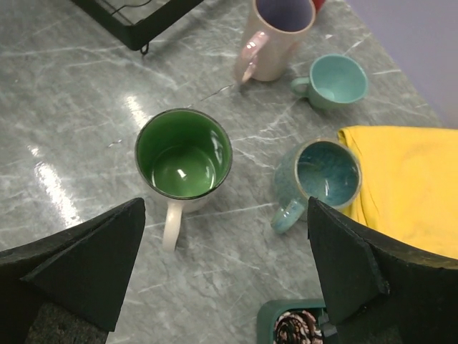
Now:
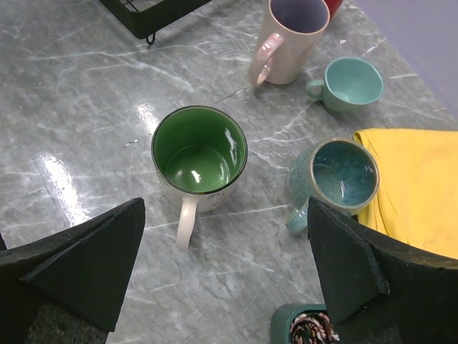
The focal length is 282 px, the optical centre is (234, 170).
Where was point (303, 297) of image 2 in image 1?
[287, 293]
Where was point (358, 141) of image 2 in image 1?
[343, 139]
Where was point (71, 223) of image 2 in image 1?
[55, 227]
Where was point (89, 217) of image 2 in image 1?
[74, 220]
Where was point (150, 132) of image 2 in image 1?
[134, 132]
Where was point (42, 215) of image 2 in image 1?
[24, 219]
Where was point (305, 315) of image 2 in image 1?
[289, 313]
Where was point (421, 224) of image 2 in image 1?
[401, 220]
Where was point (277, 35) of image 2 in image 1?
[262, 33]
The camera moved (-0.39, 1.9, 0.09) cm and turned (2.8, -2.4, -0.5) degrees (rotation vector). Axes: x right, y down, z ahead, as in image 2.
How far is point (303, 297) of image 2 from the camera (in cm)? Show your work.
Same point in image 1: (287, 293)
Lens distortion: small
Without the rotation = (287, 293) rotated by (-2.8, 2.4, 0.5) degrees = (300, 311)
Shift in y = 311 - 297 = 14 px
Pixels from centre = 311 - 170 = 141 px
Depth = (focal length × move down - pixels from centre × move ahead) / shift = (282 × 1.9 - 141 × 0.09) / 14 = (535.8 - 12.69) / 14 = 523.11 / 14 = 37.4 cm
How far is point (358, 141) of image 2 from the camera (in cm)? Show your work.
Same point in image 1: (343, 139)
Lens distortion: small
Without the rotation = (343, 139) rotated by (-2.8, 2.4, 0.5) degrees = (357, 153)
Shift in y = 153 - 141 = 12 px
Pixels from centre = 153 - 170 = -17 px
Depth = (focal length × move down - pixels from centre × move ahead) / shift = (282 × 1.9 - (-17) × 0.09) / 12 = (535.8 - (-1.53)) / 12 = 537.33 / 12 = 44.8 cm
